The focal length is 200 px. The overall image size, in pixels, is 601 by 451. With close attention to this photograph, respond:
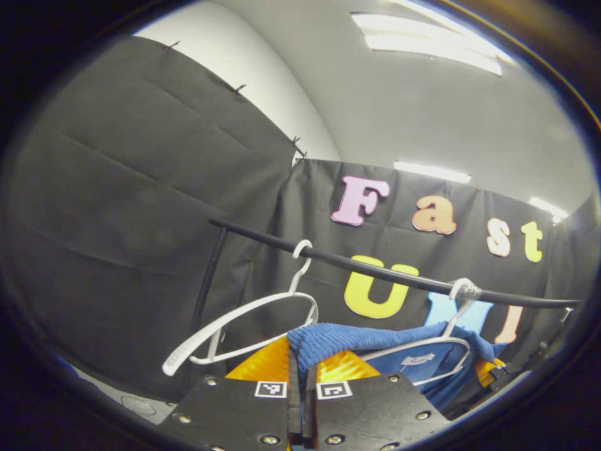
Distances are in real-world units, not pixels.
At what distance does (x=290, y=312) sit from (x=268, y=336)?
0.710 ft

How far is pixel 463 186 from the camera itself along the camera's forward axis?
40.49 inches

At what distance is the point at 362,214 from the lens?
117.3 centimetres

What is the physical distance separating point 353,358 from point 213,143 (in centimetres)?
119.3

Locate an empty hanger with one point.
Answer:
(251, 319)

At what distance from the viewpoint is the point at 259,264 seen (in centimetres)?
112.3

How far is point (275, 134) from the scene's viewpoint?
1.39 meters

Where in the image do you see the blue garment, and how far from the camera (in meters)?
(351,341), 0.113 meters

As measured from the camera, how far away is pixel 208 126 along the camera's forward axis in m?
0.92

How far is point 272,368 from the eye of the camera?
84mm

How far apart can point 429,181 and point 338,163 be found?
0.68 meters

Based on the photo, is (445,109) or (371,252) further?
(445,109)

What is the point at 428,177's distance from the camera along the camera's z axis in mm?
1139

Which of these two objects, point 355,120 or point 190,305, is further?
point 355,120

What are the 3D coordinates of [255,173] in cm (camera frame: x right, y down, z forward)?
(-29.6, -39.5, 126.6)

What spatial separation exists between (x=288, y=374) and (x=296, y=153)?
1.80m

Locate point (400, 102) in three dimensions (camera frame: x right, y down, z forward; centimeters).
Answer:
(113.4, -160.1, 165.7)

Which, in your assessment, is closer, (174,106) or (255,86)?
(174,106)

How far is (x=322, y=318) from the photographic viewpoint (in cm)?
95.9

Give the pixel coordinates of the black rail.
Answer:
[401,275]
